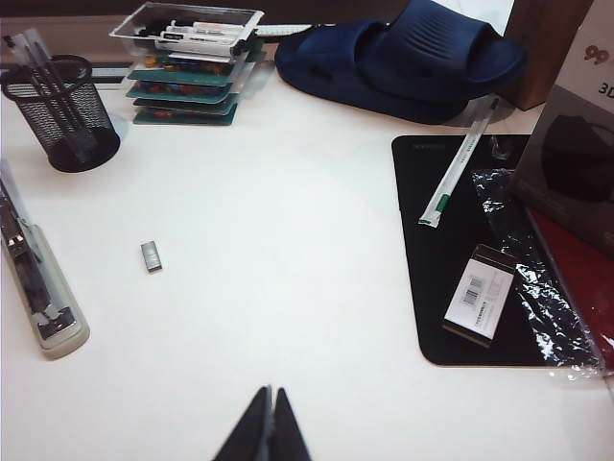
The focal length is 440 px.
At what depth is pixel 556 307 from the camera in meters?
0.37

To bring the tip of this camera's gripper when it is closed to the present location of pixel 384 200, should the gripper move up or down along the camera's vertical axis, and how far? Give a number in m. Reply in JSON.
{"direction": "up", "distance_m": 0.068}

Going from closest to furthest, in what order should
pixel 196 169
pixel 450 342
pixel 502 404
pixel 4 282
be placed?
pixel 502 404 → pixel 450 342 → pixel 4 282 → pixel 196 169

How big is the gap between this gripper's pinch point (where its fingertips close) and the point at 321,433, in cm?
24.2

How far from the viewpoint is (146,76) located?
559mm

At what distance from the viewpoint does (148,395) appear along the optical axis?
1.097 ft

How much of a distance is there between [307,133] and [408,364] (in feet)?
1.02

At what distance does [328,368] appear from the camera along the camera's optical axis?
1.125ft

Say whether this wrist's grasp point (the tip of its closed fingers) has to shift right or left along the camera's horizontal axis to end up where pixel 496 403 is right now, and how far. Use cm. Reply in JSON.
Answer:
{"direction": "right", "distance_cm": 14.4}

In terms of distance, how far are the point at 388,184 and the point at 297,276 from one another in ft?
0.50

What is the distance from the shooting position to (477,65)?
501mm

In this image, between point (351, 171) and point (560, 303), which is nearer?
point (560, 303)

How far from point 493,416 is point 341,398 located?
11.0cm

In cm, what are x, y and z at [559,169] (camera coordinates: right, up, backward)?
(22.0, 5.3, -39.0)

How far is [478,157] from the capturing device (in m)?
0.49

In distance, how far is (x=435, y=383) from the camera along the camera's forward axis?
33.3cm

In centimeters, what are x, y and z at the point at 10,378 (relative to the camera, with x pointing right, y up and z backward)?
(-24.0, -11.9, -34.6)

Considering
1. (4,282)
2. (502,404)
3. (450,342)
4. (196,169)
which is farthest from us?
(196,169)

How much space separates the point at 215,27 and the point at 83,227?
0.31 m

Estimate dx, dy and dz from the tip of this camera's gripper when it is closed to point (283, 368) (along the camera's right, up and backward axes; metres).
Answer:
(-0.014, -0.073, -0.249)

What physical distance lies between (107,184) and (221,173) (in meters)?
0.13

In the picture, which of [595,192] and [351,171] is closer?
[595,192]

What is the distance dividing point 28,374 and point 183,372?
125 mm

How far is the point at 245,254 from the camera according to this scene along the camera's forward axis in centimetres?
42.0

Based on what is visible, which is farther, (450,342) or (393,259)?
(393,259)

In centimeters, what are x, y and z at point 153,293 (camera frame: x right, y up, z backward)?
(-14.4, -5.8, -39.5)

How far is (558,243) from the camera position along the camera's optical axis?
408mm
